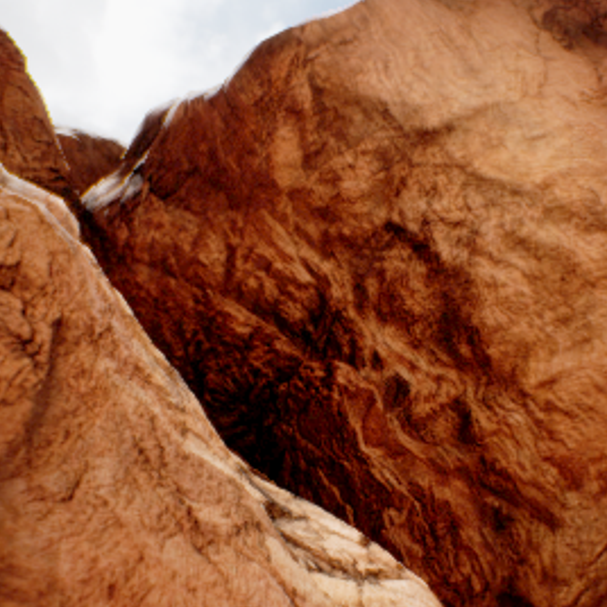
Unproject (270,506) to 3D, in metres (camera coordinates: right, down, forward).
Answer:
(-0.36, 2.35, 8.14)

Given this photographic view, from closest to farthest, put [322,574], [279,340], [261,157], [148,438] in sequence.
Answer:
1. [148,438]
2. [322,574]
3. [261,157]
4. [279,340]

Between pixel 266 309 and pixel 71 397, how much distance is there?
14.8 m

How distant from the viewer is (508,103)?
57.1 feet

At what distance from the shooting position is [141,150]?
2486cm

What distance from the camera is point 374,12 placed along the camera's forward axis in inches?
717

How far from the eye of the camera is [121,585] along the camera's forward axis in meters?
4.68

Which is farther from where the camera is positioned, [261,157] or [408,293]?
[261,157]

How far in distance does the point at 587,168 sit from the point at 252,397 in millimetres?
10960

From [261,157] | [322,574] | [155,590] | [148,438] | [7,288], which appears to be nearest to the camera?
[155,590]

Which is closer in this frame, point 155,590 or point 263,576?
point 155,590

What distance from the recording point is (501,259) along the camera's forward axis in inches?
634

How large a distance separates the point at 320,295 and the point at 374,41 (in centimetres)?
625

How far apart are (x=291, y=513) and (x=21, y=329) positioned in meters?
4.04

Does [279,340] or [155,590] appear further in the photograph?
[279,340]

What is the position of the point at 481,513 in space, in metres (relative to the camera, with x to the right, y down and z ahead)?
(4.19, 4.95, 16.38)

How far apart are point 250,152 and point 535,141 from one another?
7.01 m

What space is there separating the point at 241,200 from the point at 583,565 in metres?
12.4

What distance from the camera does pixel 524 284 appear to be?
1589 centimetres

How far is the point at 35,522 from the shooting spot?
4.68m

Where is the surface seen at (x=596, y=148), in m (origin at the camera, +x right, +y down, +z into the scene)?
(6.87, -3.53, 17.10)

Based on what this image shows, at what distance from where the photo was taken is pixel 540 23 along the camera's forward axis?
64.2 ft

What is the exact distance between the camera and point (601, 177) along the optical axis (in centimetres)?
1667
